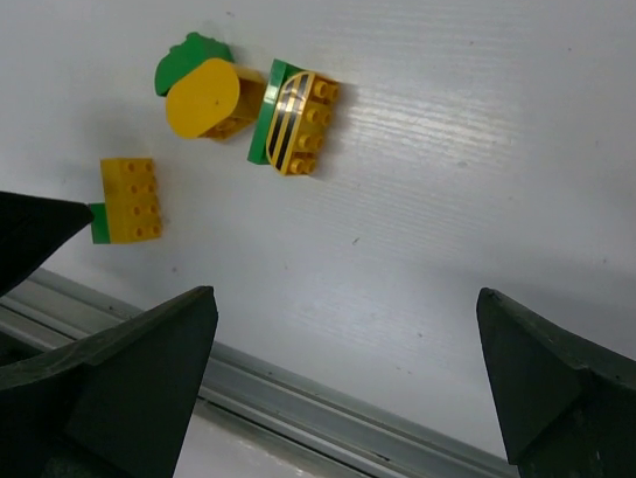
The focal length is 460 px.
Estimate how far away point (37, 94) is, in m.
0.394
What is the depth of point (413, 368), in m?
0.297
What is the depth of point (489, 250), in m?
0.268
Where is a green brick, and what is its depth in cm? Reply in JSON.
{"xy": [280, 71], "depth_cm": 26.8}
